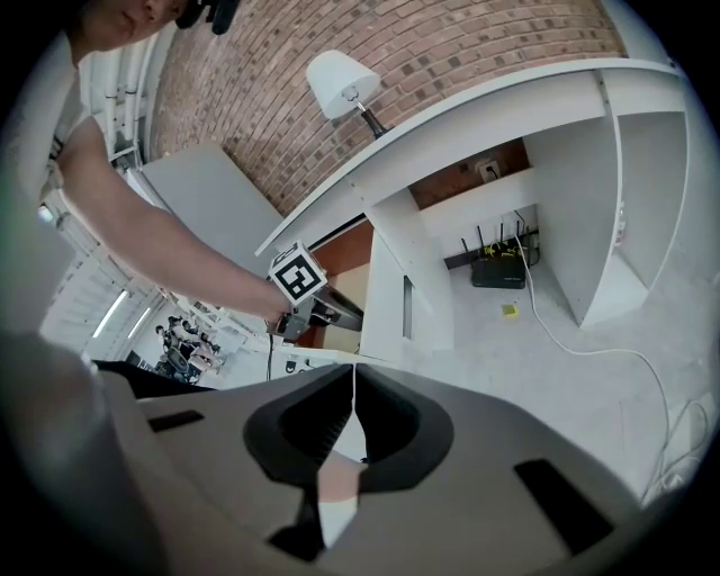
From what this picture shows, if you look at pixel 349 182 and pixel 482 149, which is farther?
pixel 349 182

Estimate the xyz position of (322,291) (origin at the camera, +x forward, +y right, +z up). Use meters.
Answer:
(0.288, -0.060, -0.015)

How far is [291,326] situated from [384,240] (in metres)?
0.267

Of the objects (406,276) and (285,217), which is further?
(285,217)

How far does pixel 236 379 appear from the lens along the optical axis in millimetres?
1989

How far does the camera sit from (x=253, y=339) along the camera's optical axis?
1.179 metres

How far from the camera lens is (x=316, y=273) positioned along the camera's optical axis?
23.2cm

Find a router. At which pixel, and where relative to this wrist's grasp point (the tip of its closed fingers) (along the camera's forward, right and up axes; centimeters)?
[493,275], offset (59.9, 66.7, 9.2)

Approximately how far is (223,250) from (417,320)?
0.887m

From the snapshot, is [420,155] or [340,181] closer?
[420,155]

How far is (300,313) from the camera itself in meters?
0.248

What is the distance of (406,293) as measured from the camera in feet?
1.426

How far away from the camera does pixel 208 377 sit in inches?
116.44

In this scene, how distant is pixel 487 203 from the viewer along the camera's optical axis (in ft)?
1.865

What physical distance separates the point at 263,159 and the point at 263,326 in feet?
3.409

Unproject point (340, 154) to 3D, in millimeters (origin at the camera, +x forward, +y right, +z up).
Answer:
(731, -84, 637)

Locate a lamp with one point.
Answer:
(343,79)

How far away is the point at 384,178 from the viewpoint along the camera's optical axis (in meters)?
0.281

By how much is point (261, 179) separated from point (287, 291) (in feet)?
3.639
